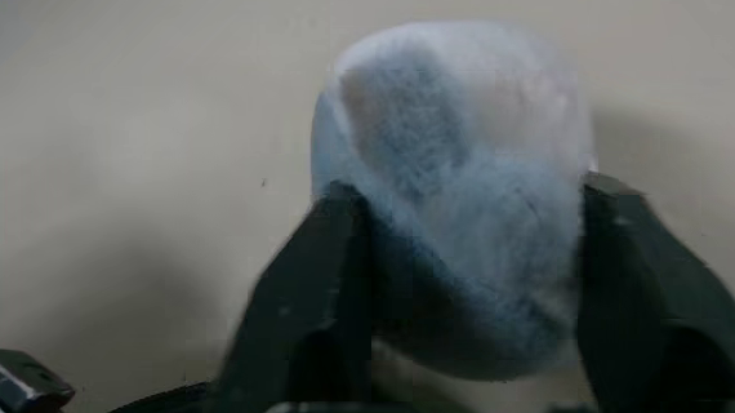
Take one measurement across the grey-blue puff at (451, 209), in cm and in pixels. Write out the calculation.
True size ≈ 5.6 cm
Edge pixels: (451, 22), (451, 373)
Size in the image = 373 - 22 = 351 px
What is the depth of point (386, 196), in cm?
7.7
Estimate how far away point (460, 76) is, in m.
0.076
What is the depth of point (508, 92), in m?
0.077
